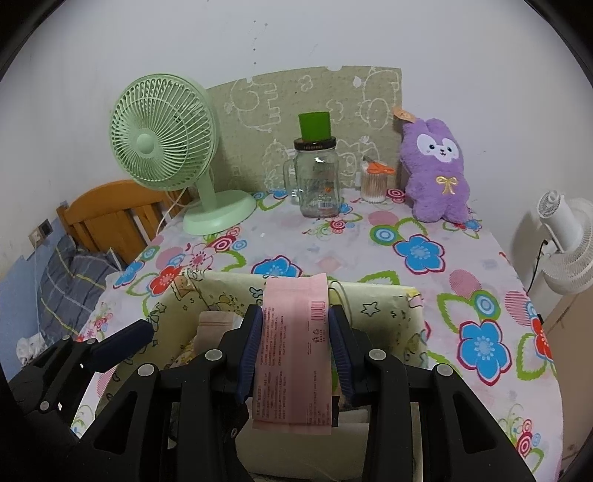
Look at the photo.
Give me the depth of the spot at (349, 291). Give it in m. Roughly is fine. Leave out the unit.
0.15
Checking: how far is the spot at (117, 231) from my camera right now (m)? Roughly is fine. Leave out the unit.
0.69
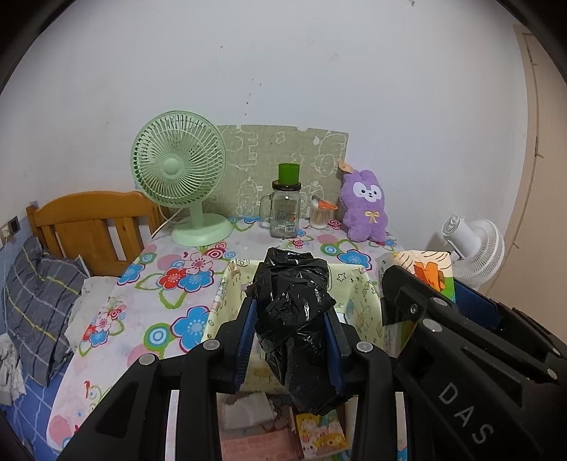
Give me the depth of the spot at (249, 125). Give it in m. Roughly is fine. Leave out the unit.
0.54
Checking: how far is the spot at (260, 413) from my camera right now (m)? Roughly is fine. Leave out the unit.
0.19
